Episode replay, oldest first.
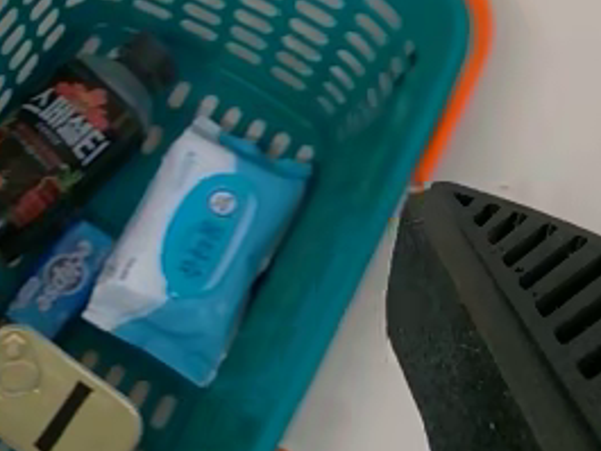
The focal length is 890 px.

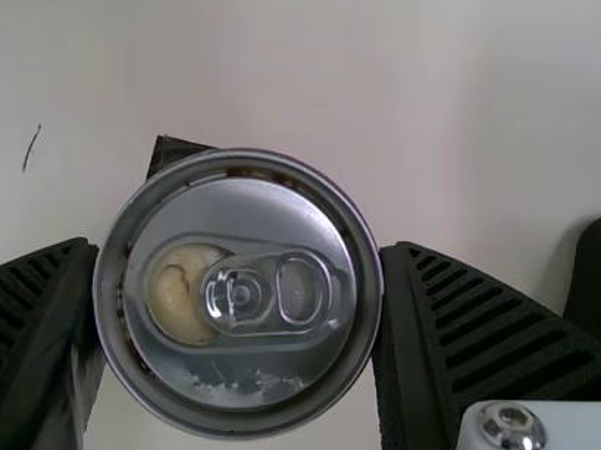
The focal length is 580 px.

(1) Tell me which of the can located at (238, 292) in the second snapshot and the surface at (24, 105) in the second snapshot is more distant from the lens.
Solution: the surface at (24, 105) in the second snapshot
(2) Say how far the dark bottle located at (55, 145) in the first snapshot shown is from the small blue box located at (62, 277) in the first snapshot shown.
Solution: 0.080 metres
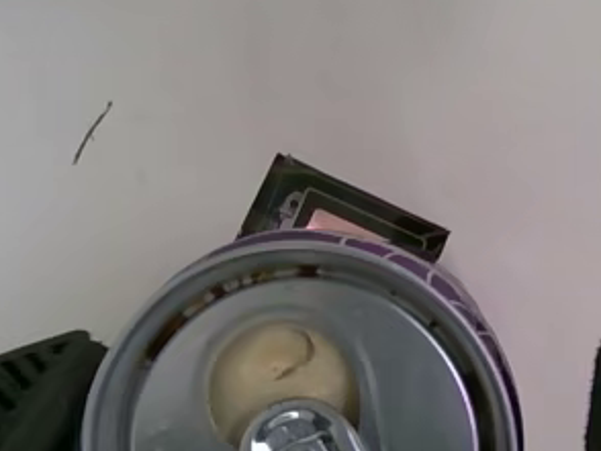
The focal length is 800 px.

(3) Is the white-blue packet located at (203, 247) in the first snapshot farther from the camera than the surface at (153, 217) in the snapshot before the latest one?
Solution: yes
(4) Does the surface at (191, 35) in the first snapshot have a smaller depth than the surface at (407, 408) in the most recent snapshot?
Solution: no
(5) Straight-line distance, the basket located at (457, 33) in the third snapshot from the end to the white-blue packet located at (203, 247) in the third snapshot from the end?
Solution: 0.189 metres
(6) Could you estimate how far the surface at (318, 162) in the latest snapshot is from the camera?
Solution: 0.251 metres
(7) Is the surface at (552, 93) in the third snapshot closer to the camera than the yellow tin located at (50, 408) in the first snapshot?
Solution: yes
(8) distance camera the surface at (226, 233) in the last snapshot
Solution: 0.256 metres
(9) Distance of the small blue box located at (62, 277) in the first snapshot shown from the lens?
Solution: 0.518 metres
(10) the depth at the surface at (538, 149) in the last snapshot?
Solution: 0.241 metres
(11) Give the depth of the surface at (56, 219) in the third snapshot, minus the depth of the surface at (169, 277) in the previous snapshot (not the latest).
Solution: 0.154 metres
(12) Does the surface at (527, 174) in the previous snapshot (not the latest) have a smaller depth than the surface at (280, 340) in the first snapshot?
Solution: yes
